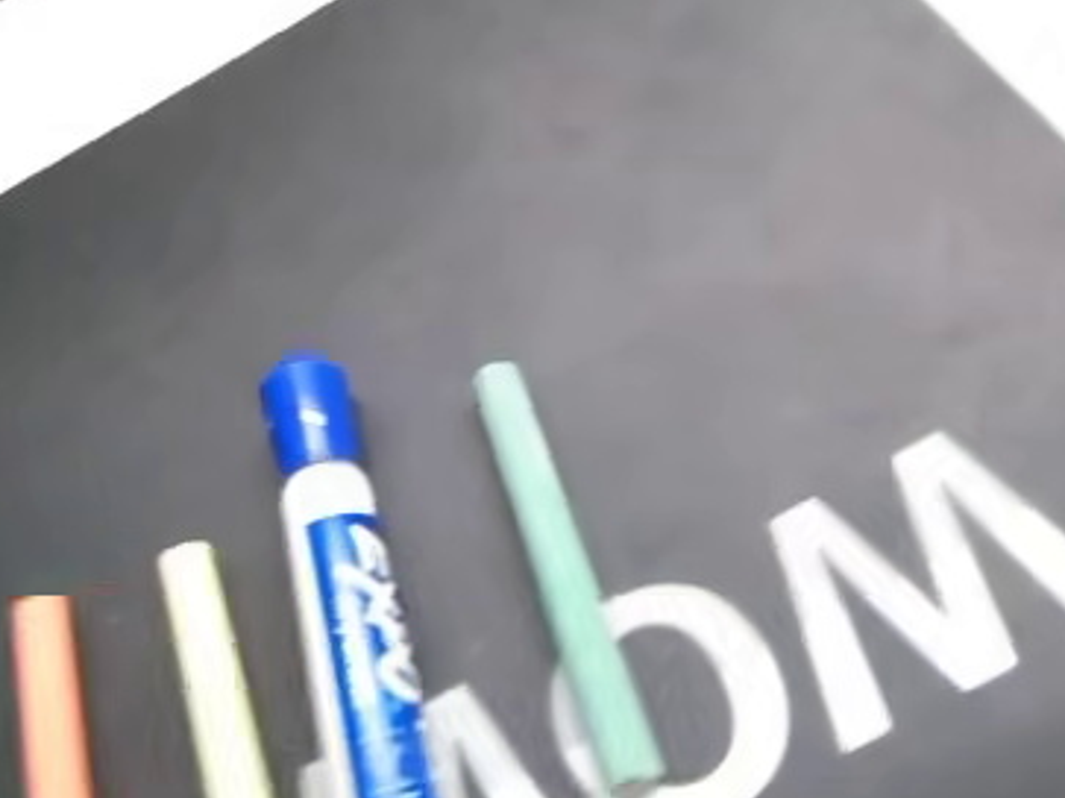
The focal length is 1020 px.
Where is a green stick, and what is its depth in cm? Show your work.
Pixel: (561, 573)
Endpoints: (493, 365), (637, 787)
Size in pixels = sqrt((637 - 493)**2 + (787 - 365)**2) = 446 px
Real size ~ 8.0 cm
Distance = focal length * real size / size in pixels = 1020 * 8.0 / 446 = 18.3 cm
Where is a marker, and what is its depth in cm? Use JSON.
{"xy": [353, 641], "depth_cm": 17.4}
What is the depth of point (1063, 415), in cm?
17.4
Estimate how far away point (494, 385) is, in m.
0.197
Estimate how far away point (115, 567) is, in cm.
21.4
